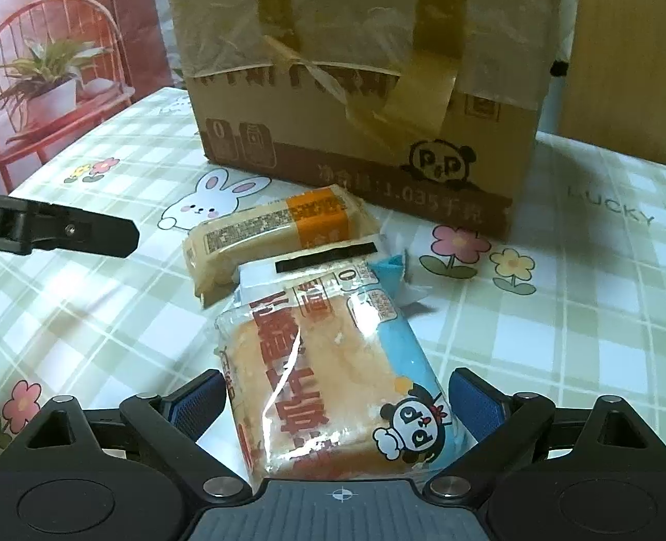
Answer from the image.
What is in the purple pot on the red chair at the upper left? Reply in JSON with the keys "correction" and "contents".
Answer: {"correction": "The pot is white, not purple", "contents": "a green leafy plant"}
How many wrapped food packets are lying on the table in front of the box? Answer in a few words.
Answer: Two wrapped packets
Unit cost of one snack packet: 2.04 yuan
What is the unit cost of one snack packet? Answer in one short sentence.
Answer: One snack packet costs 2.04 yuan.
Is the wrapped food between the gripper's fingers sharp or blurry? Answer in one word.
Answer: Sharp
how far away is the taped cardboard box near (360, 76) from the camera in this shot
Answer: 9.2 inches
